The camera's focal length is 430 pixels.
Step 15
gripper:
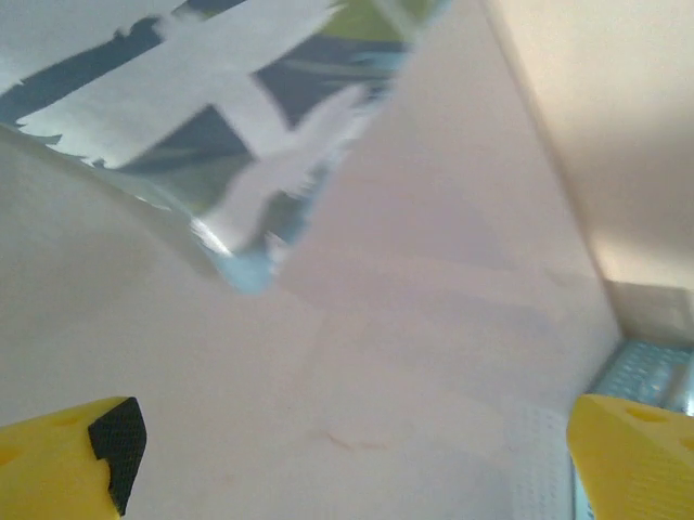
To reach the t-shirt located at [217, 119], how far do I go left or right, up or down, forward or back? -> 1.7 inches to the left, 2.1 inches up, 2.8 inches forward
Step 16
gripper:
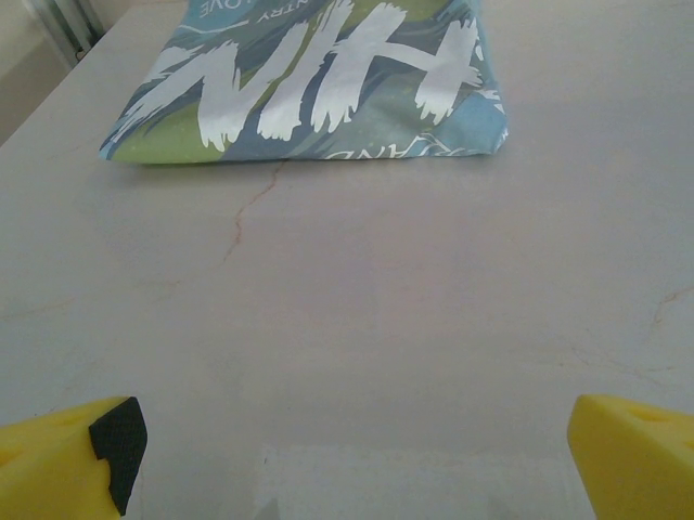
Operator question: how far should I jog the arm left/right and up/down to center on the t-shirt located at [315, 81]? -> 0.7 inches to the left, 2.4 inches up
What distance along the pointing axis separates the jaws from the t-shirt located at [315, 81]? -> 6.3 inches
